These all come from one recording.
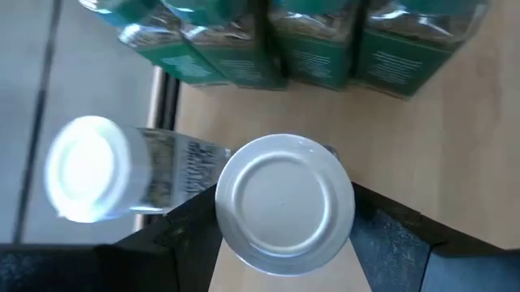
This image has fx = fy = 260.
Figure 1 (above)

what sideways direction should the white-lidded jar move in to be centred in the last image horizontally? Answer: right
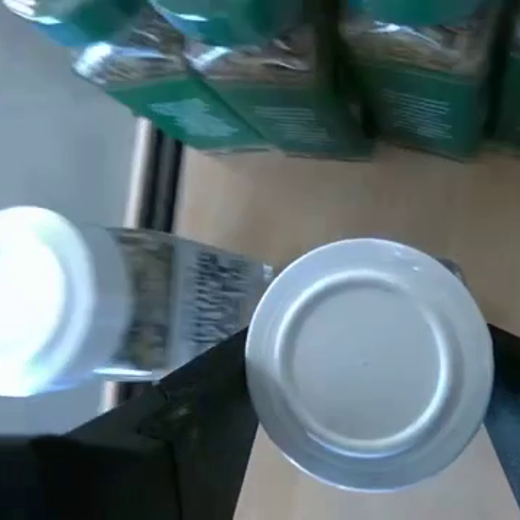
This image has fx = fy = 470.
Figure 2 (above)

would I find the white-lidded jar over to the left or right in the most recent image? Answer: left
